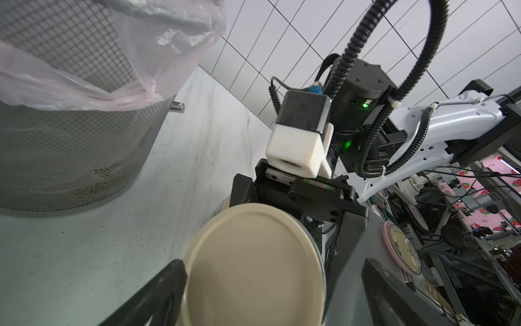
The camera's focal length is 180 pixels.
tool tip to the beige lid seen at <254, 263>, distance please
(in centimetres) Tell me briefly.
About 1.0 centimeters straight-line.

